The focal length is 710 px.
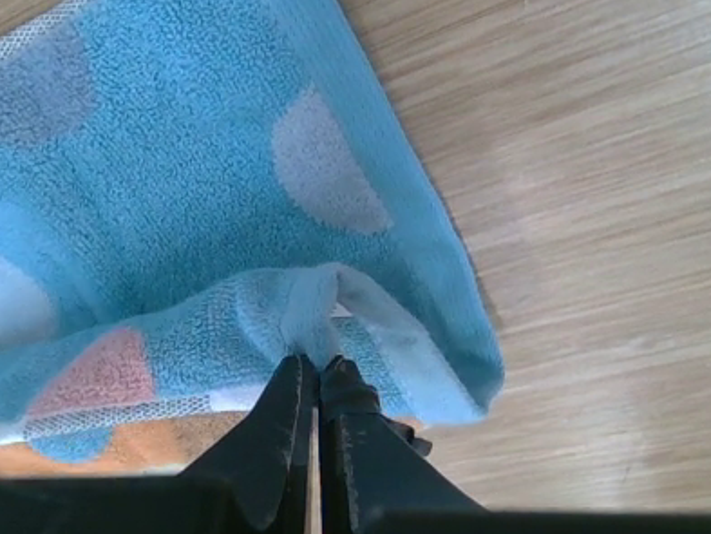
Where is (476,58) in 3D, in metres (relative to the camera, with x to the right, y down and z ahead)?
(0.027, -0.047, 0.162)

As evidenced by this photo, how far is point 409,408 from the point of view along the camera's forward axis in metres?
0.20

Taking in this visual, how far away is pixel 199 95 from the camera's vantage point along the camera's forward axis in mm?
175

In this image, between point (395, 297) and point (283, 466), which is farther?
point (395, 297)

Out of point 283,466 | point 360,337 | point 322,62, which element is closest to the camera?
point 283,466

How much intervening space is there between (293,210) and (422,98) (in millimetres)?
45

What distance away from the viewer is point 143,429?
0.727 ft

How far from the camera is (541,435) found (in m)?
0.22

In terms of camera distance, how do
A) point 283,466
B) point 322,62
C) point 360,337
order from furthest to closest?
1. point 360,337
2. point 322,62
3. point 283,466

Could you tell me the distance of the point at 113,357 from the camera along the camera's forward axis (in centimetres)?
19.0

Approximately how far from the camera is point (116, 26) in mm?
169

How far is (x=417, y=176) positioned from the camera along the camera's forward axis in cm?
17.8

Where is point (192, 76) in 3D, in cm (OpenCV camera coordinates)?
(-4.0, -4.6, 17.2)

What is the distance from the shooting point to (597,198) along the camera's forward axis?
17.6cm

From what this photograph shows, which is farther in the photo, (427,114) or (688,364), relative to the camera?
(688,364)

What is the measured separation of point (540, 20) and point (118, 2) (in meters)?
0.10

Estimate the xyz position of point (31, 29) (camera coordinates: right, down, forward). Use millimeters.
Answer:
(-80, -59, 174)

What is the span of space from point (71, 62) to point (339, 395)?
0.379 ft

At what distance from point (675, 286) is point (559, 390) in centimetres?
4.6

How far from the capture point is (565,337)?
200mm

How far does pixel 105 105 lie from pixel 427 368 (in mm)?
109

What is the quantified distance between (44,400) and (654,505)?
0.19 m
